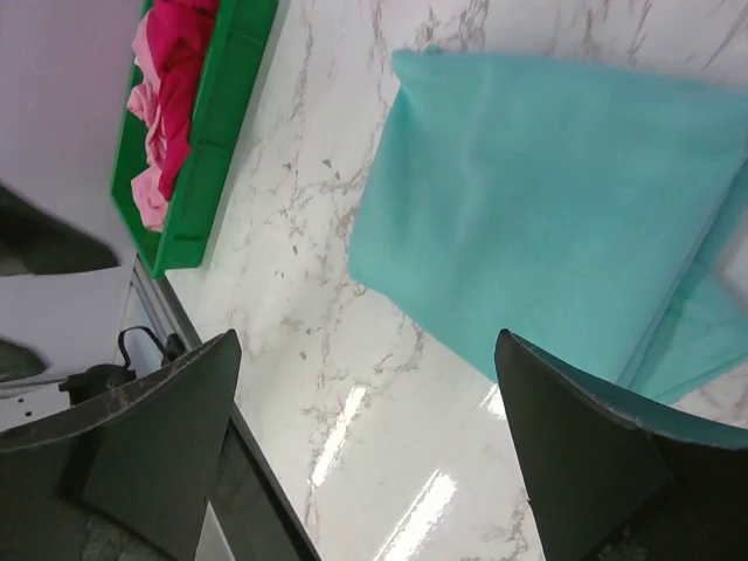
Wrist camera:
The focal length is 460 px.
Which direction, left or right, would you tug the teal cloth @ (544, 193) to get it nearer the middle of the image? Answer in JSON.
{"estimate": "left"}

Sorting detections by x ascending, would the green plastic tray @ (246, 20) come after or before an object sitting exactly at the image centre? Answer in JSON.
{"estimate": "before"}

